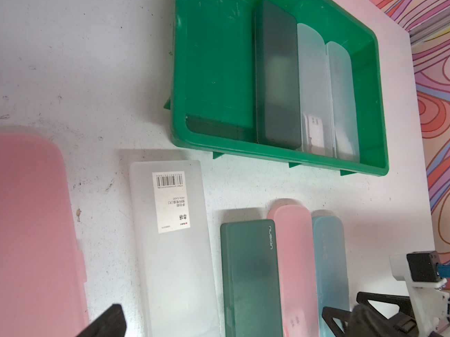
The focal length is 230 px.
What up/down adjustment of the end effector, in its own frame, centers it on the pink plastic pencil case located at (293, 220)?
In the gripper frame, the vertical correction needed to align with the pink plastic pencil case located at (293, 220) is 9.8 cm down.
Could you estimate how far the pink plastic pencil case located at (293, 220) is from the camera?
Depth: 32.6 cm.
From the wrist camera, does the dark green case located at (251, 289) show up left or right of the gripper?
Confirmed: right.
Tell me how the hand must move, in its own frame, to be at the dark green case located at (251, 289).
The fingertips will meet the dark green case located at (251, 289) after a gripper-frame move of 1.9 cm to the right, 13.5 cm down and 13.0 cm forward.
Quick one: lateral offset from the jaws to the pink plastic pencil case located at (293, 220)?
For the pink plastic pencil case located at (293, 220): 8.2 cm to the right.
